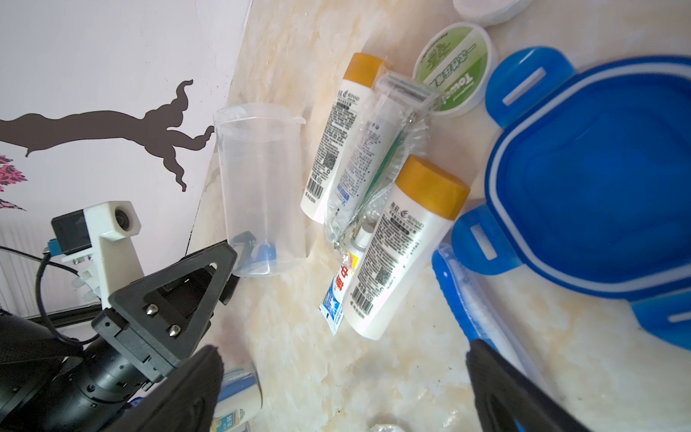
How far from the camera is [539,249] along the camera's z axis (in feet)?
0.41

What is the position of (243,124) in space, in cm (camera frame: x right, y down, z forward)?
(-9.8, -8.2, 24.3)

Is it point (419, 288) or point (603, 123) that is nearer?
point (603, 123)

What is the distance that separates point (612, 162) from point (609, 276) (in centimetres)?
4.4

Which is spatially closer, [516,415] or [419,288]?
[516,415]

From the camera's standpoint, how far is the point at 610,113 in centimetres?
10.6

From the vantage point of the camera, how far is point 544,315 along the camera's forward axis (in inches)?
5.10

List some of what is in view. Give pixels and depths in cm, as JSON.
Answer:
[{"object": "toiletry kits", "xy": [398, 245], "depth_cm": 16.2}]

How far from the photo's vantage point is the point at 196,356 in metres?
0.09

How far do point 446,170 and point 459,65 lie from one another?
0.06 metres

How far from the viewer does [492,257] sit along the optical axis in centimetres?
13.9

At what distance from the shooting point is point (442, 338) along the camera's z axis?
0.553 ft

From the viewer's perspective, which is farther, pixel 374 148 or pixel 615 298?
pixel 374 148

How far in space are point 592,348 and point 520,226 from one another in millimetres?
57

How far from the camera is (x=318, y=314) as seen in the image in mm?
267

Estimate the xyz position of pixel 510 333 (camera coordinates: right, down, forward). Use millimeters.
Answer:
(87, 58, 138)

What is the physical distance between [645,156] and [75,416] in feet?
1.30

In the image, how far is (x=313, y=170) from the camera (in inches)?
8.60
